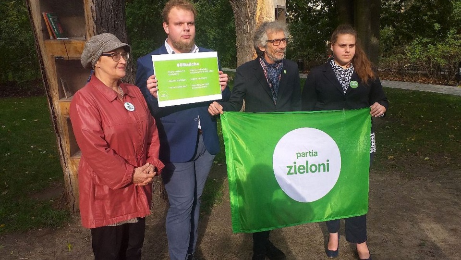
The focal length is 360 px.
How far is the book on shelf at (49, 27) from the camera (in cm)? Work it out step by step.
Endpoints: (44, 12), (52, 39)
Actual span ≈ 33.3 cm
Span in pixels = sqrt((52 - 44)^2 + (39 - 12)^2) = 28 px
Distance from the camera = focal length * actual span / span in pixels = 360 * 33.3 / 28 = 428.1 cm
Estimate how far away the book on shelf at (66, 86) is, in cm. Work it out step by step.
Endpoints: (62, 77), (68, 98)
Actual span ≈ 26.4 cm
Span in pixels = sqrt((68 - 62)^2 + (98 - 77)^2) = 22 px
Distance from the camera = focal length * actual span / span in pixels = 360 * 26.4 / 22 = 432.0 cm
